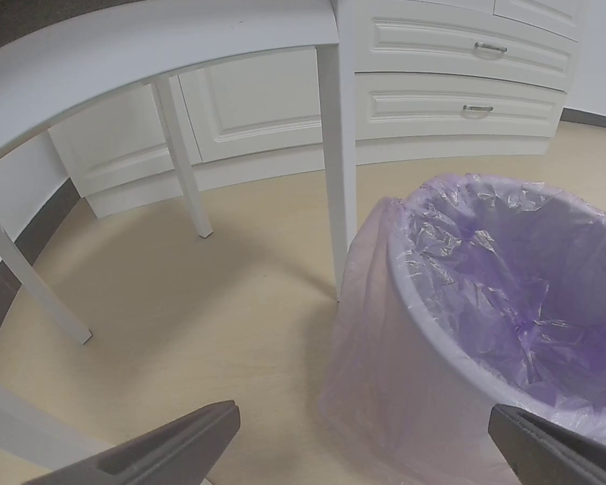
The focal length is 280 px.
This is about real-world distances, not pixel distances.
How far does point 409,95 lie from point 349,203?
1.815 ft

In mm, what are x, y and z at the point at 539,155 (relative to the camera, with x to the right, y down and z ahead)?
(879, -367, 805)

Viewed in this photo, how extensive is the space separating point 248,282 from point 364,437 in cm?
32.1

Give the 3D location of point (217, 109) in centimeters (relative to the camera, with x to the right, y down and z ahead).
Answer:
(-21.8, -32.8, 66.3)

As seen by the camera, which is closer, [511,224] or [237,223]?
[511,224]

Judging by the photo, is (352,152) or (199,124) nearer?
(352,152)

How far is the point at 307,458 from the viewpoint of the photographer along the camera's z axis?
0.864 ft

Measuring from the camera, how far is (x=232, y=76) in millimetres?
616

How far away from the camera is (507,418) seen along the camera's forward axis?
0.061 m

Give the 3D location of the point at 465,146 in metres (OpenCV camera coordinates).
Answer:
(0.513, -0.328, 0.787)

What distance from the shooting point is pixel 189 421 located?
7.6 cm

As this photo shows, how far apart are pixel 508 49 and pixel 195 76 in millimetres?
831

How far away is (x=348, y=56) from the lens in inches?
8.68

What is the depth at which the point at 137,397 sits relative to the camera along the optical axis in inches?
13.87

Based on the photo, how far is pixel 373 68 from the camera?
0.623 metres

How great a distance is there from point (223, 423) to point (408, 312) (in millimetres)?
96

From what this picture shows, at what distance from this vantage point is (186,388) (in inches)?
14.03

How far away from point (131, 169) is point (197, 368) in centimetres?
60.5

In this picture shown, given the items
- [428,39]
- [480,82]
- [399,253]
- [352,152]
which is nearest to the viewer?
[399,253]

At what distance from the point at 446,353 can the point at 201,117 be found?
2.434 feet

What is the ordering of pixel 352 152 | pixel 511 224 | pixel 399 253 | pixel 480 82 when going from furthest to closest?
pixel 480 82
pixel 352 152
pixel 511 224
pixel 399 253

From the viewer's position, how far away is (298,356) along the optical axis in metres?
0.371

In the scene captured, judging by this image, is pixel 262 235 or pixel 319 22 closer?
pixel 319 22
